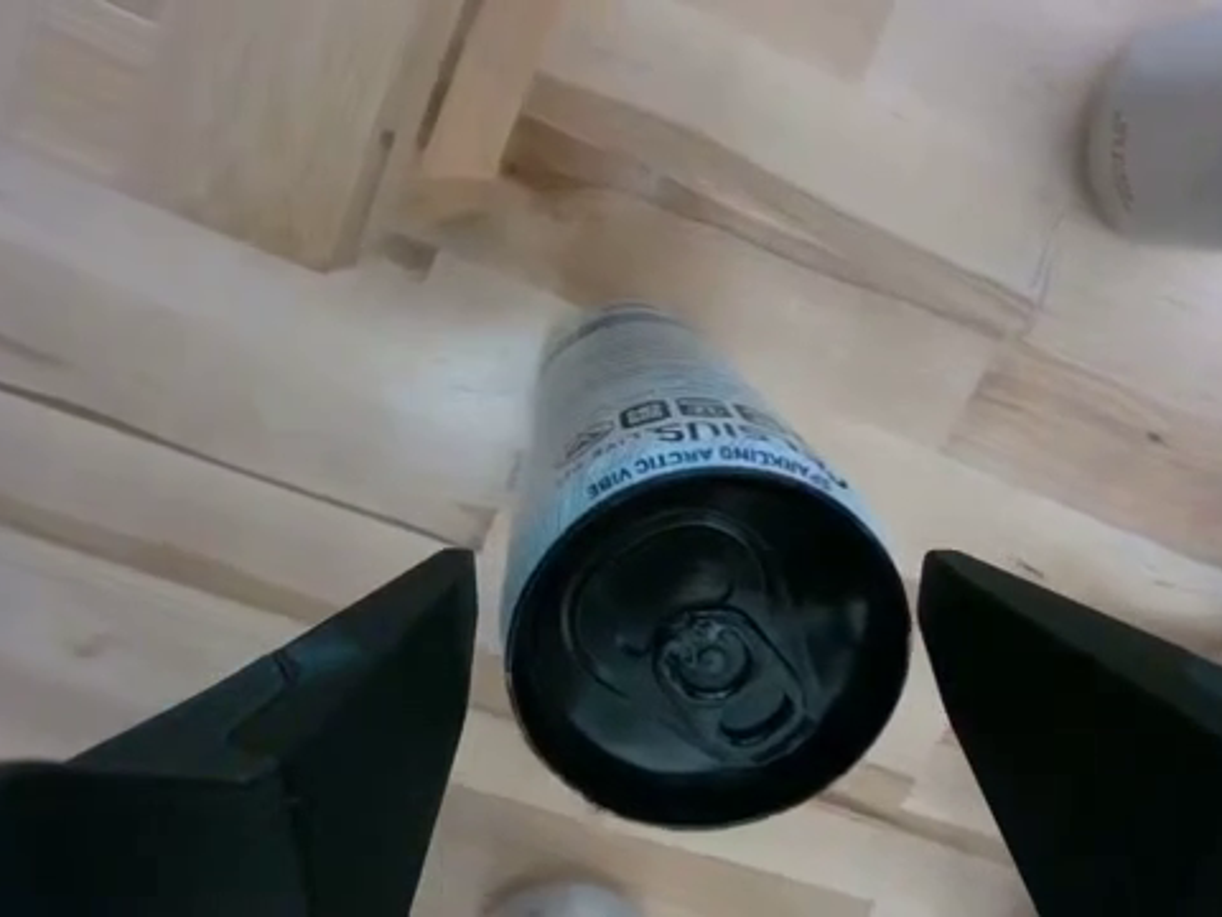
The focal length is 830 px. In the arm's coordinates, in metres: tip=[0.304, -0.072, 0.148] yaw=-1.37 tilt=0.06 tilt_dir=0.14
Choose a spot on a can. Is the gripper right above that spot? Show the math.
Can: at (706, 625)
Where the gripper would land: (721, 592)
Gap right in the picture ≈ -0.002 m
Gap up in the picture ≈ -0.004 m
Picture right, in the arm's axes = (cos(yaw), sin(yaw)) = (cos(-1.37), sin(-1.37)) = (0.199, -0.980)
Picture up, in the arm's axes = (-sin(yaw), cos(yaw)) = (0.980, 0.199)
Move = gap right × picture right + gap up × picture up = -0.002 × (0.199, -0.980) + (-0.004) × (0.980, 0.199) = (-0.004, 0.001) m
Target = tip + move = (0.304, -0.072) + (-0.004, 0.001) = (0.300, -0.071) m
Distance to move = √((-0.004)² + 0.001²) = 0.004 m
Lined up (within 0.02 m)? 0.004 < 0.02, so yes
